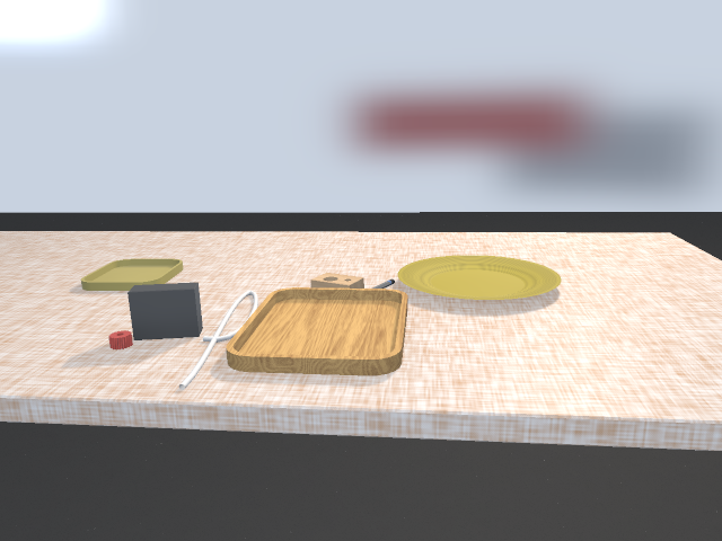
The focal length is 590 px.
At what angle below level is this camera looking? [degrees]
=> 16 deg
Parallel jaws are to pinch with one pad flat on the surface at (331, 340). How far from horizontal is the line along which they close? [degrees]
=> 90 deg
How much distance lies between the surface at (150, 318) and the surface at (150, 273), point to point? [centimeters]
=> 31.4 cm
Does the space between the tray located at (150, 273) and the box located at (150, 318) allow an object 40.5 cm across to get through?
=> No
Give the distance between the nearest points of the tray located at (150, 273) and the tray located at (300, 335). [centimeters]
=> 21.6 cm
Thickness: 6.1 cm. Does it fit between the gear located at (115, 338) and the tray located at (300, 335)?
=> Yes
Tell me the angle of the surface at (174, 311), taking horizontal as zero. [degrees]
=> 90 deg
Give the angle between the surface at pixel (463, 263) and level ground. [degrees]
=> 14 deg
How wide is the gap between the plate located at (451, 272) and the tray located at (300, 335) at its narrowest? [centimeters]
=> 2.5 cm
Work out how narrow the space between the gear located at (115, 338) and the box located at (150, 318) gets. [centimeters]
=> 0.5 cm
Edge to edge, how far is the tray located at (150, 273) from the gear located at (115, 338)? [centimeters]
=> 21.5 cm
